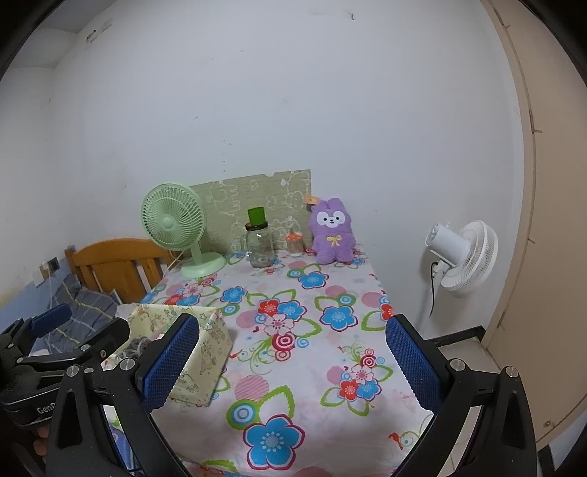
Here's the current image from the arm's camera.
What's the distance from my viewpoint to the white fan at pixel (462, 257) in millimeters? Format: JSON
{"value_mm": 603}
Give me the depth of the spot at pixel (450, 248). [millimeters] Format: JSON
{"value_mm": 617}
Using depth, how far is the spot at pixel (368, 79) from the white fan at pixel (462, 257) in millimeters? Format: JSON
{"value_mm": 692}
